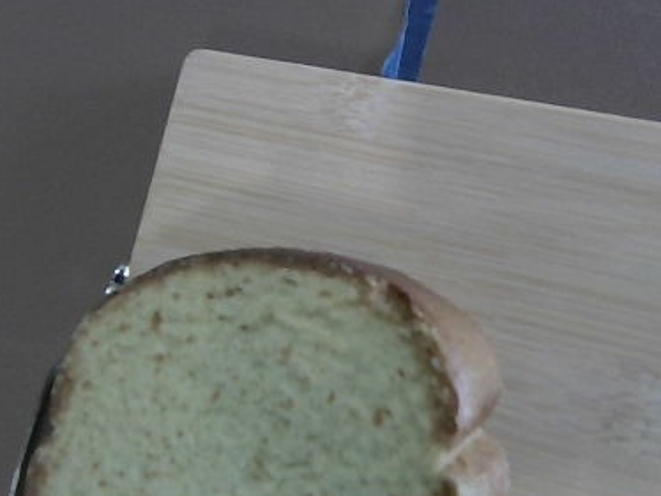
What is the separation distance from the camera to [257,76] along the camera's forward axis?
21.7cm

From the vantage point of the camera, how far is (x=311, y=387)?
0.150 m

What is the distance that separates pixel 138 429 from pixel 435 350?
0.200 ft

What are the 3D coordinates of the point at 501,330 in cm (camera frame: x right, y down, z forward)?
(4.0, 1.9, 19.1)

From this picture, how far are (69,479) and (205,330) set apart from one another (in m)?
0.041

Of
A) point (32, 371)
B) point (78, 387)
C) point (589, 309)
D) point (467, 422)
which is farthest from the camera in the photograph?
point (32, 371)

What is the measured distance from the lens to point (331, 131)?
21.1 cm

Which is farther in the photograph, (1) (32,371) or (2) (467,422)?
(1) (32,371)

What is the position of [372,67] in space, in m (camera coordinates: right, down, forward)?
(0.012, -0.050, 0.223)

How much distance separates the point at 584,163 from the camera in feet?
0.636

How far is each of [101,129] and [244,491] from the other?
13.3cm

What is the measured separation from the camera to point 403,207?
20.3cm

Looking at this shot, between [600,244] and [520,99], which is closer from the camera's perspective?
[600,244]

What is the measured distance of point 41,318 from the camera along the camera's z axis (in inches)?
9.57

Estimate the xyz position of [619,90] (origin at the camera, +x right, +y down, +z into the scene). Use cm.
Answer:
(7.4, -4.0, 20.5)

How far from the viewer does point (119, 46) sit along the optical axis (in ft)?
0.807

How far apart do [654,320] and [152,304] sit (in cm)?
11.2

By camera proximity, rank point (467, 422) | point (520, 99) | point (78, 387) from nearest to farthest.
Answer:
point (467, 422)
point (78, 387)
point (520, 99)

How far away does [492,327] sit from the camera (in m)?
0.192

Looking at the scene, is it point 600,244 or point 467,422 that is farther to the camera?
point 600,244

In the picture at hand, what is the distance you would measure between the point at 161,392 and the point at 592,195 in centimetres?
10.8

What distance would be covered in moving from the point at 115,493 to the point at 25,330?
0.323 ft

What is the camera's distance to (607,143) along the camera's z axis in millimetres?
193
